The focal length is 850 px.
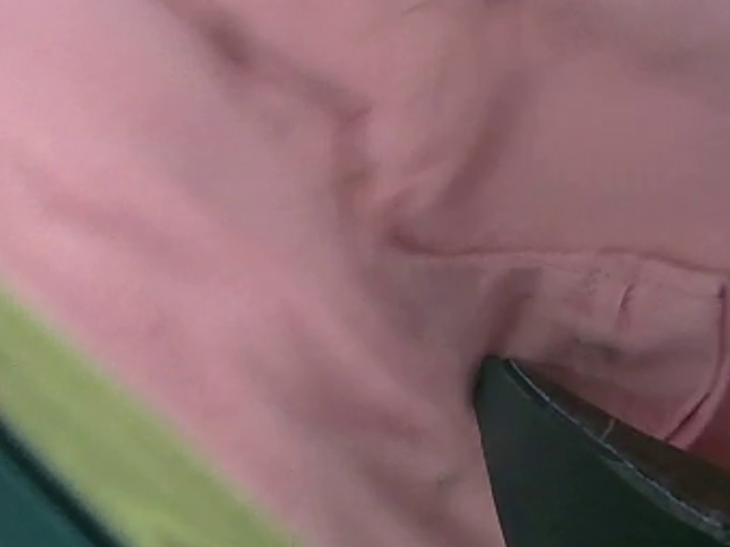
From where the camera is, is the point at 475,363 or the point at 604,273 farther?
the point at 475,363

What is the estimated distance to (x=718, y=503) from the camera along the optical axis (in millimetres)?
87

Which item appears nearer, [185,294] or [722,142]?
[722,142]

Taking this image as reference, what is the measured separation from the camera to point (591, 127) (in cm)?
14.9

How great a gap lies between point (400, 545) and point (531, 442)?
91mm

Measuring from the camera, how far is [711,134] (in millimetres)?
140

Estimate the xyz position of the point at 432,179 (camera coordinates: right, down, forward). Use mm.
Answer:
(13, -18, 167)

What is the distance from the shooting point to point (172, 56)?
191 millimetres

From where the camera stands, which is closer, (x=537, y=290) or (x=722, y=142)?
(x=722, y=142)

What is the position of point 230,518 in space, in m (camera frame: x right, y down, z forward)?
(-0.038, 0.069, 0.236)

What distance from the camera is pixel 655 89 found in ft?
0.464

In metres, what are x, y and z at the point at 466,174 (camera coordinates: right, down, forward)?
(0.019, -0.019, 0.163)

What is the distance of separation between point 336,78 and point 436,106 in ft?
0.075

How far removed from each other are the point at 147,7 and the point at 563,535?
144 mm

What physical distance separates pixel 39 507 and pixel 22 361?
0.179 feet

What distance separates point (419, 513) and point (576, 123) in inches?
3.82

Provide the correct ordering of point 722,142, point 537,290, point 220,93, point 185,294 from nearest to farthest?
point 722,142 → point 537,290 → point 220,93 → point 185,294

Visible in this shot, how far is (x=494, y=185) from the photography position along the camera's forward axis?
0.529ft

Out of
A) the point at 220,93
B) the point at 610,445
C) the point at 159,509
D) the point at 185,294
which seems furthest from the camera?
the point at 159,509

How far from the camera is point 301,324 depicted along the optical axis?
0.198 meters

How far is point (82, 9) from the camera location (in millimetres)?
201

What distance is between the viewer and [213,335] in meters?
0.215

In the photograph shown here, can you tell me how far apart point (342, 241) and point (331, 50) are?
40 mm
